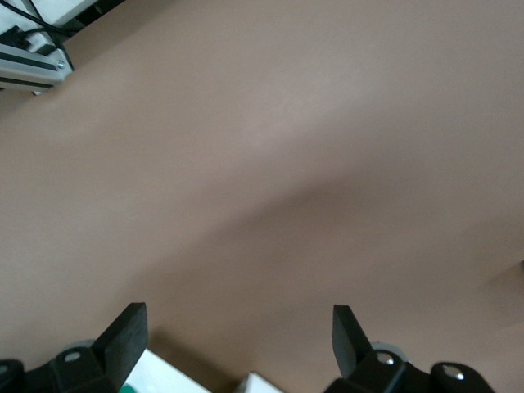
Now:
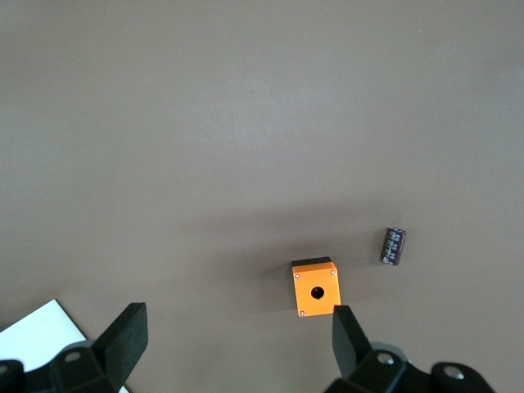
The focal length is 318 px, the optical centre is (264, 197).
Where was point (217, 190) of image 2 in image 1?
[405, 205]
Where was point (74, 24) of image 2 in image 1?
[181, 73]
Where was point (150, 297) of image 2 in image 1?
hidden
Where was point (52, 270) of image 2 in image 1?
[240, 344]
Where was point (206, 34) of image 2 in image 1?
[341, 22]
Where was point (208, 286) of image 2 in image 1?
[421, 317]
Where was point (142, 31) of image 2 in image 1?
[260, 50]
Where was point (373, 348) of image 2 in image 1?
on the gripper
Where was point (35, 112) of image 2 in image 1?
[171, 186]
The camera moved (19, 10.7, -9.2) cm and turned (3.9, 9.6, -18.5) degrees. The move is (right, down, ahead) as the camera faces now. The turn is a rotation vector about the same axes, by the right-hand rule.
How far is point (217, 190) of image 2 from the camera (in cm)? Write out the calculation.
Same point in image 1: (405, 205)
Lens distortion: small
With the camera's turn undone = (405, 205) rotated by (-3.9, -9.6, 18.5) degrees = (334, 259)
Disparity in x = 334 − 217 = 117 px
Pixels from centre = 334 − 264 = 70 px
Depth = (focal length × move right − pixels from centre × move ahead) ÷ disparity = (318 × 19 − 70 × (-9.2)) ÷ 117 = (6042 − (-644)) ÷ 117 = 6686 ÷ 117 = 57.1 cm
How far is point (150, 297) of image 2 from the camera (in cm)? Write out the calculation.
Same point in image 1: hidden, so can't triangulate
Depth ≈ 59.7 cm
